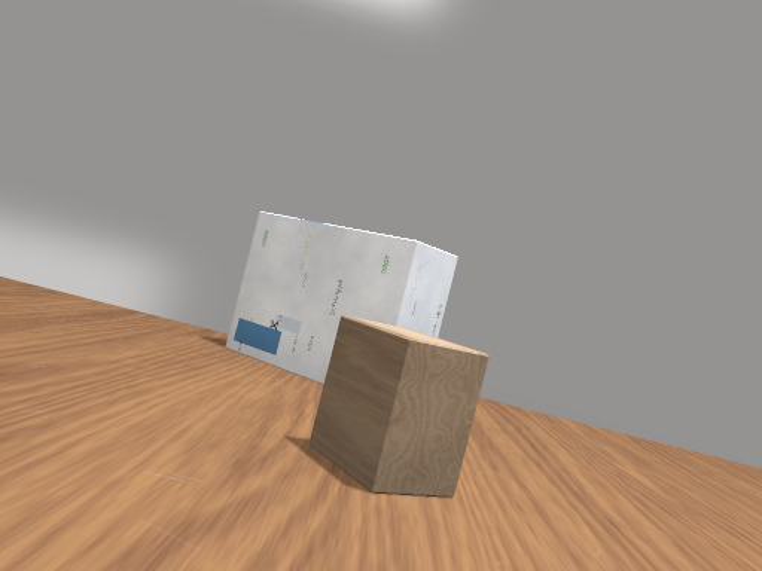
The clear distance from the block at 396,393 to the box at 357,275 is 16 centimetres.
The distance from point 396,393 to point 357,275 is 29 centimetres.
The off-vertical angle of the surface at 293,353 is 0 degrees.
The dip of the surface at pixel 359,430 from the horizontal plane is 90 degrees.
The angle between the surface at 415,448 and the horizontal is 90 degrees.
